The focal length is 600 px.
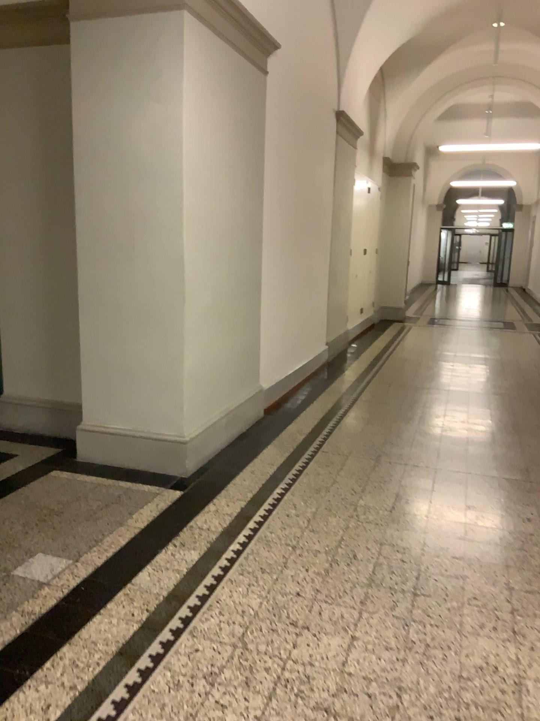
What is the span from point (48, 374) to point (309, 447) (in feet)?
6.80

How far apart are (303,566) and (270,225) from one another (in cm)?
280

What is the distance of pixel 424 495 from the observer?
146 inches

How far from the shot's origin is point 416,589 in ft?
8.87

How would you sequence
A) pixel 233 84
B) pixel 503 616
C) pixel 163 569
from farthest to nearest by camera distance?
1. pixel 233 84
2. pixel 163 569
3. pixel 503 616

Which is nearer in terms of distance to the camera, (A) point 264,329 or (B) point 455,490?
(B) point 455,490

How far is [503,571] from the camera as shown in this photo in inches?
113

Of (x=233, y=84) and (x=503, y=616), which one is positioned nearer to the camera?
(x=503, y=616)

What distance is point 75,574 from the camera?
107 inches

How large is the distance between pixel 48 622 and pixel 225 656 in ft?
2.41

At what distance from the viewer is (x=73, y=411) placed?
15.0ft

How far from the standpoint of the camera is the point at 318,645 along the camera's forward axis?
2.30 meters

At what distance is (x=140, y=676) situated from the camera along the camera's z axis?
2104 mm

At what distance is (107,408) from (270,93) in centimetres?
266

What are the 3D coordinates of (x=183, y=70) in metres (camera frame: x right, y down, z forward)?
(-0.49, -1.60, 3.41)

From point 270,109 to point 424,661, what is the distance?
390cm

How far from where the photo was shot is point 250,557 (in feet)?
9.59

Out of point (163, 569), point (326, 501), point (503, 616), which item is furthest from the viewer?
point (326, 501)

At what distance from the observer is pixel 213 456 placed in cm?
425

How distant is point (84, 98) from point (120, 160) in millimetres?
436

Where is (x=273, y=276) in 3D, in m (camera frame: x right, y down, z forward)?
(0.03, -0.63, 4.95)

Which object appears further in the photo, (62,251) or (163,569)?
(62,251)

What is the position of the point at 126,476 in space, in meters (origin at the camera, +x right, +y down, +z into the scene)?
(-0.91, 0.79, 3.84)
